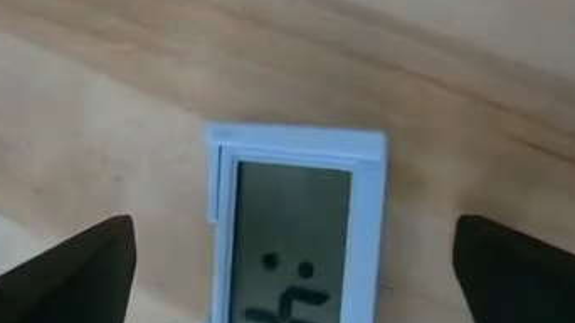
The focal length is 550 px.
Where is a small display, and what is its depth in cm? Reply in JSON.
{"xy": [291, 207], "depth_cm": 10.2}
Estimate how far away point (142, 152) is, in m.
0.119
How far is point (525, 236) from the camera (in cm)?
9.4
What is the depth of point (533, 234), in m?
0.100
